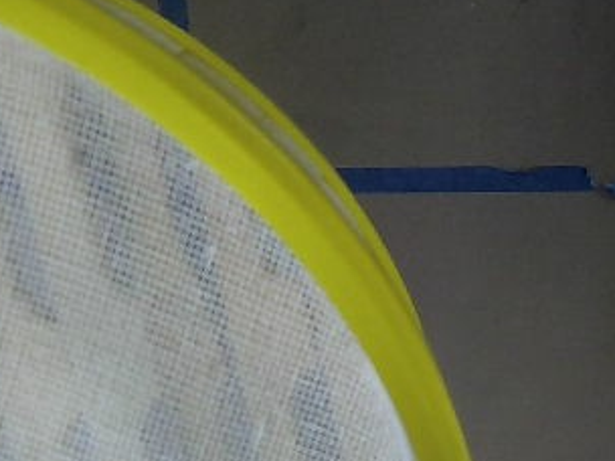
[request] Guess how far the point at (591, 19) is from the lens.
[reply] ~0.331 metres
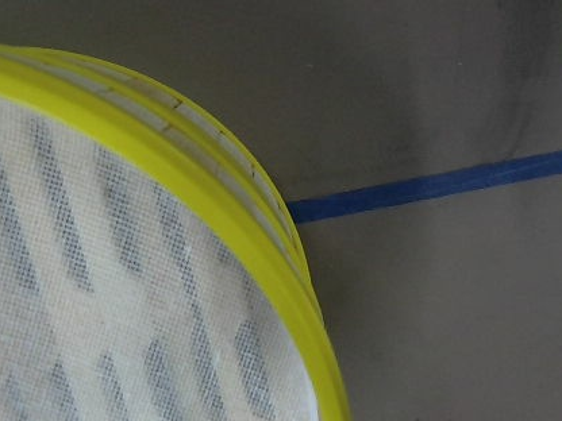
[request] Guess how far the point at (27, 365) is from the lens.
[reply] ~0.178 metres
